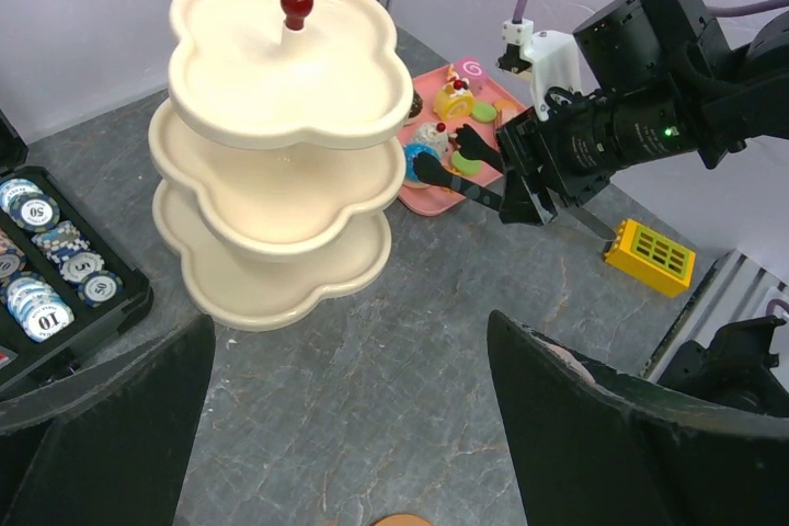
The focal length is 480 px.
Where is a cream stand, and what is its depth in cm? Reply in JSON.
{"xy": [284, 249], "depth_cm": 40.1}
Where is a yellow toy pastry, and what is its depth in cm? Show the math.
Position in the image: (452, 104)
Edges: (440, 89), (473, 106)
Size in pixels = sqrt((473 - 440)**2 + (106 - 89)**2) = 37 px
Real size ~ 5.8 cm
Distance from the camera = focal length * real size / size in pixels = 480 * 5.8 / 37 = 75.2 cm
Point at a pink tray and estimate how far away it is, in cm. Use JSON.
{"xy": [433, 199], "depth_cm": 63.5}
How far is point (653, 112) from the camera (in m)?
0.330
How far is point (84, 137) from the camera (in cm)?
59.8
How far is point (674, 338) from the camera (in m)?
0.584
